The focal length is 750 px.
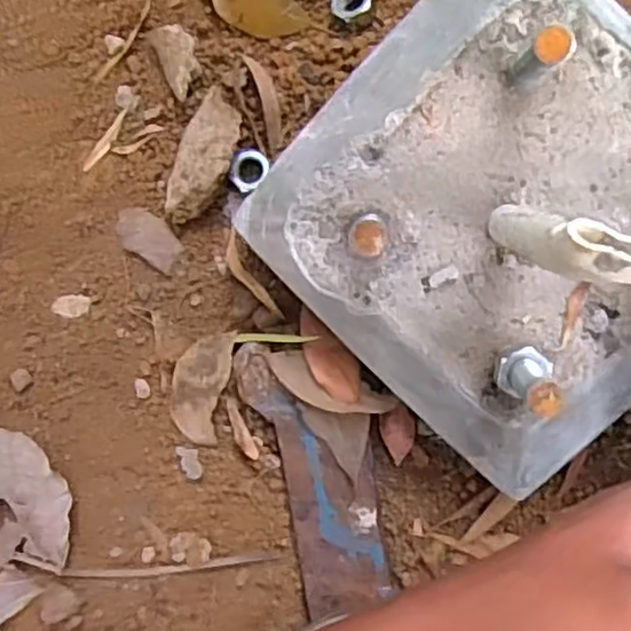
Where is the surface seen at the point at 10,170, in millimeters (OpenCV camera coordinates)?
(-191, -91, 468)

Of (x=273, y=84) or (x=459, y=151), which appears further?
(x=273, y=84)

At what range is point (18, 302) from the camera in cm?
46.2

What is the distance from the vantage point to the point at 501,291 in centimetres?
36.4

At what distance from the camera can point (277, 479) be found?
45.0 cm

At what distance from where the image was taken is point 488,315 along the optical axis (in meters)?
0.367

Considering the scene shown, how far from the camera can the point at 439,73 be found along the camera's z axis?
34.8 centimetres

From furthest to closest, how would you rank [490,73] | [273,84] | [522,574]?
[273,84] → [490,73] → [522,574]

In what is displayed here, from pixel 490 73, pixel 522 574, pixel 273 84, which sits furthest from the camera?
pixel 273 84

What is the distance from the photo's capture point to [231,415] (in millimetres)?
441

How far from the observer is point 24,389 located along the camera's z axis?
0.462 meters

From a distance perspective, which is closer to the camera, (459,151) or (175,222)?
(459,151)

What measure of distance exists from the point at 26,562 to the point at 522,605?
1.036ft

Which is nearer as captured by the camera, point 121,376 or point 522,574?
point 522,574

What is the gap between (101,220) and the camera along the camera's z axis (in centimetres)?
46.2

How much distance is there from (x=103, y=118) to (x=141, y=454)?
8.18 inches

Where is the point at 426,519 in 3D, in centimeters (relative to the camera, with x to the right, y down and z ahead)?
(6.3, 11.6, 43.6)

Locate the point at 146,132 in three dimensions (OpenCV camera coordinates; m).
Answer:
(-0.104, -0.112, 0.457)

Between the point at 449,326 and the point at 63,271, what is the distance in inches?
9.52

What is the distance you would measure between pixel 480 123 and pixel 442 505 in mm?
214

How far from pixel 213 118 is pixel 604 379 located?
25.1 cm

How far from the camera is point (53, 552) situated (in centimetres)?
45.0

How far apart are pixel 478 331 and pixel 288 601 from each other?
215 mm
